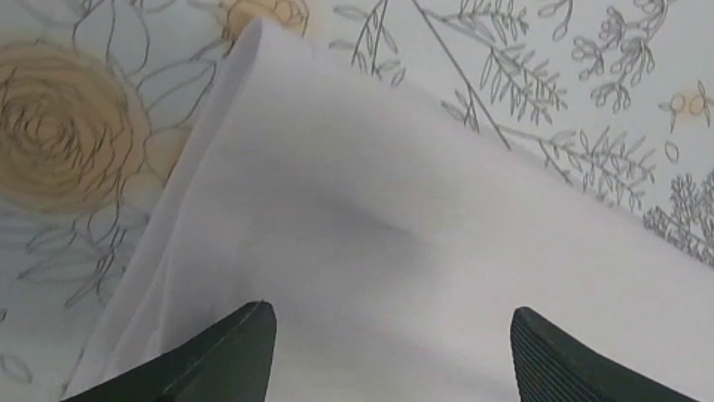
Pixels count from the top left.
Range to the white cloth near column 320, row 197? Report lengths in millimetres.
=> Estimated at 159 millimetres.
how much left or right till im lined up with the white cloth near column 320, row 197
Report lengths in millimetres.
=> For the white cloth near column 320, row 197: 19 millimetres to the left.
